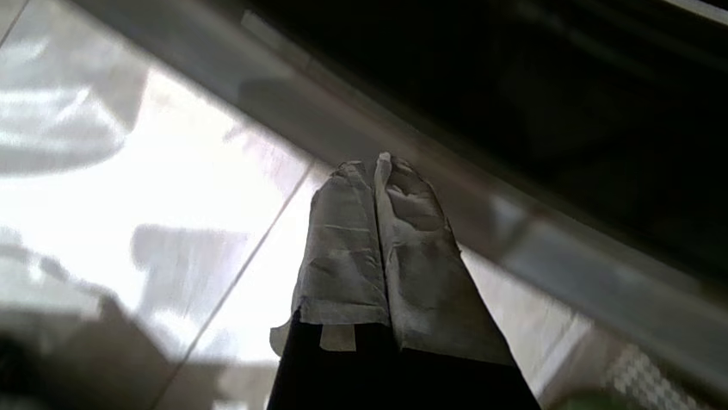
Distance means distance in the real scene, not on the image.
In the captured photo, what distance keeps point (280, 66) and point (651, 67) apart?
15.8cm

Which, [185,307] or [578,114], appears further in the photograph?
[185,307]

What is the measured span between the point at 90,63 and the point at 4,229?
196 mm

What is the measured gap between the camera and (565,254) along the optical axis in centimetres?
26.9

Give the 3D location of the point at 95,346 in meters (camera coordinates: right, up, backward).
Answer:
(-0.287, -0.151, -0.581)

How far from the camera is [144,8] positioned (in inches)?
9.53

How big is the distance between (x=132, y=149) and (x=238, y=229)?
0.14 meters

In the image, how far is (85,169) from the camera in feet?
1.85

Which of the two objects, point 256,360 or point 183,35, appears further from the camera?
point 256,360

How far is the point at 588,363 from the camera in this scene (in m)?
0.63

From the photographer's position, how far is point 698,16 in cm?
22.3

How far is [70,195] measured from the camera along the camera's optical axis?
56.3 centimetres

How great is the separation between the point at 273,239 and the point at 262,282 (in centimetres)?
4.8

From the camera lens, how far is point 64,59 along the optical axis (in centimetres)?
55.0

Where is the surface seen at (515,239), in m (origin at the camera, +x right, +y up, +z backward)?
(0.073, -0.017, -0.277)

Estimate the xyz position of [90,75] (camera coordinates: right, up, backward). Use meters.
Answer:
(-0.281, 0.133, -0.554)

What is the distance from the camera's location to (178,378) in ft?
1.94

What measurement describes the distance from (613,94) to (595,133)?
0.02 m

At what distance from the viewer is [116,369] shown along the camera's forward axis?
1.921 feet

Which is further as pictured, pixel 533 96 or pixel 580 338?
pixel 580 338

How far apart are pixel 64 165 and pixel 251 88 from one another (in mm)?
386
